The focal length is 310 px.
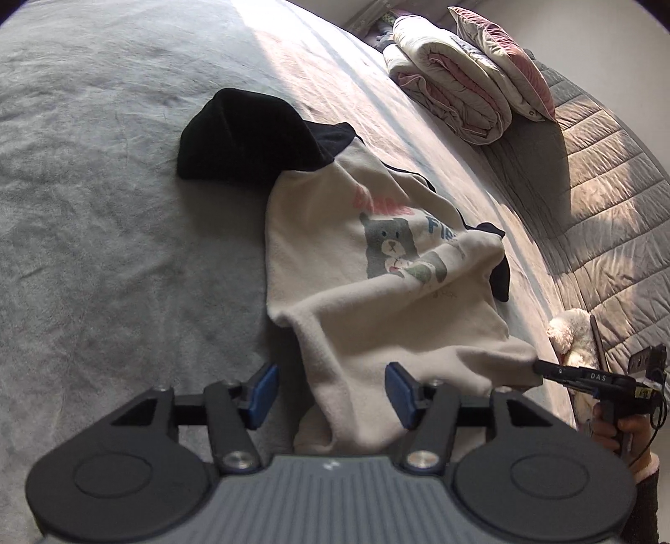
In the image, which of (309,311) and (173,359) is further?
(309,311)

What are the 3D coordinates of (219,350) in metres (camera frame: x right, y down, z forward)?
(-0.064, 0.033, 0.173)

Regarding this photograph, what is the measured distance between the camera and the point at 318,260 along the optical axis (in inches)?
9.77

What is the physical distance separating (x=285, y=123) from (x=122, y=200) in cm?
13.9

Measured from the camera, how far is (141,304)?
154mm

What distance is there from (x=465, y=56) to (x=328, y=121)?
82.0 centimetres

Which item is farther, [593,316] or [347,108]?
[593,316]

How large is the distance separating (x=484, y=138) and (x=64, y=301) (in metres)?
1.304

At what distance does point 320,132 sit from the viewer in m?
0.340

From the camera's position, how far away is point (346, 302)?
0.201 metres

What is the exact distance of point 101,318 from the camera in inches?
5.34

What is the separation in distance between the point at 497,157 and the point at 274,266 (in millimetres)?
1231

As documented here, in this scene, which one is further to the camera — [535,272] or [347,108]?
[535,272]

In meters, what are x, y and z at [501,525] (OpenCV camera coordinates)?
(0.031, 0.042, 0.039)

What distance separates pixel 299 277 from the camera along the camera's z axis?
225 mm

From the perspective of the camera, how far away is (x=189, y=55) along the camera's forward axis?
29.3 centimetres

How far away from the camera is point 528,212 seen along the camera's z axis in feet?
3.006

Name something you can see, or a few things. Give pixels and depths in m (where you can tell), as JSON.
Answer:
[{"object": "grey bed", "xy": [105, 209], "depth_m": 0.159}, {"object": "folded quilt", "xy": [452, 96], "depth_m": 0.914}, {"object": "cream sweatshirt", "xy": [377, 268]}, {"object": "pillow", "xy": [503, 63], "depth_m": 0.769}, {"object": "white fluffy dog", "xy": [574, 335], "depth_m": 0.593}, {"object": "padded headboard", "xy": [607, 168]}]
